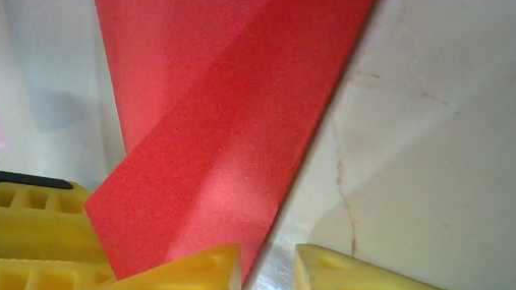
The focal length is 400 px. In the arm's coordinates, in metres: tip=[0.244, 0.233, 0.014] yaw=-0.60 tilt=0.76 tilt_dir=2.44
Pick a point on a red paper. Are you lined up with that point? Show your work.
Red paper: pixel (206, 181)
Going straight down, the gripper lands at: (281, 254)
Error right in the image ≈ -0.021 m
Error up in the image ≈ 0.013 m
Image right, in the arm's axes = (cos(yaw), sin(yaw)) = (cos(-0.60), sin(-0.60)) = (0.825, -0.565)
Image up, in the arm's axes = (-sin(yaw), cos(yaw)) = (0.565, 0.825)
Move = error right × image right + error up × image up = -0.021 × (0.825, -0.565) + 0.013 × (0.565, 0.825) = (-0.010, 0.023) m
Goal = tip + move = (0.244, 0.233) + (-0.010, 0.023) = (0.234, 0.256) m
Distance to move = √((-0.010)² + 0.023²) = 0.025 m
Lined up (within 0.02 m)? 0.025 ≥ 0.02, so no
